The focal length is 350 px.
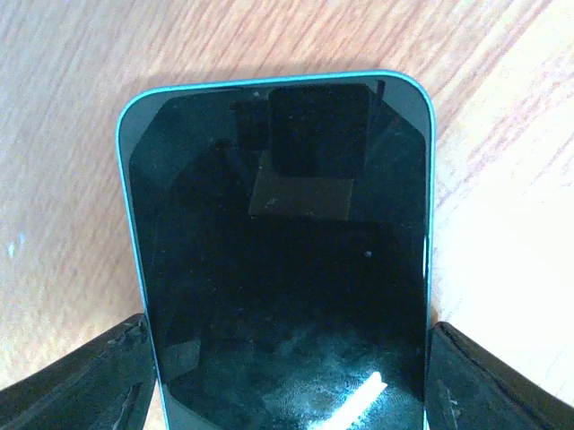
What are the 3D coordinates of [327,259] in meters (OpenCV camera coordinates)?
(0.010, 0.011, 0.083)

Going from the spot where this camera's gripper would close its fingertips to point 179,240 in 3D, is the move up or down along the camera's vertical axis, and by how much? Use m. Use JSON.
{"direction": "up", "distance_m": 0.026}

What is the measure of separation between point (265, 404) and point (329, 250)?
0.152 ft

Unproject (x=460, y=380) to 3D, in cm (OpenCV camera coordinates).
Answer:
(3.6, 3.5, 7.3)

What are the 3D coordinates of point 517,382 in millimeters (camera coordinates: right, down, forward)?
(42, 31, 63)

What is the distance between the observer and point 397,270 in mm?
83

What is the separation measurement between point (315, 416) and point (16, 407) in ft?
0.223

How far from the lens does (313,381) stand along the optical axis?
90 millimetres

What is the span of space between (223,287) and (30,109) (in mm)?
66

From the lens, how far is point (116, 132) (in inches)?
3.23

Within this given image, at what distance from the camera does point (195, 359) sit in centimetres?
9.2

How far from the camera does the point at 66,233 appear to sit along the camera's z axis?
9.5 cm

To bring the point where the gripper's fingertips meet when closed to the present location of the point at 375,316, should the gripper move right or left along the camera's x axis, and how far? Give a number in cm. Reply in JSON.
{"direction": "right", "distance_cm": 2.0}

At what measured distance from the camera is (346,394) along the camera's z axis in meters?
0.090

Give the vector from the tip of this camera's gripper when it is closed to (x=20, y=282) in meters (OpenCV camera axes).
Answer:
(-0.078, -0.013, 0.004)

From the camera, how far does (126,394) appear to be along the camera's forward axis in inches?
3.14

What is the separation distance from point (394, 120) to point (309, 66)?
0.023m

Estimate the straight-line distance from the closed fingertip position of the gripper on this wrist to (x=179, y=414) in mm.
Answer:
39

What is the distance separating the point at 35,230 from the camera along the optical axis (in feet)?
0.311

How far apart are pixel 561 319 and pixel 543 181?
0.129 ft

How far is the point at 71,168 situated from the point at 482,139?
103mm

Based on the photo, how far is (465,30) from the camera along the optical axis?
0.254ft
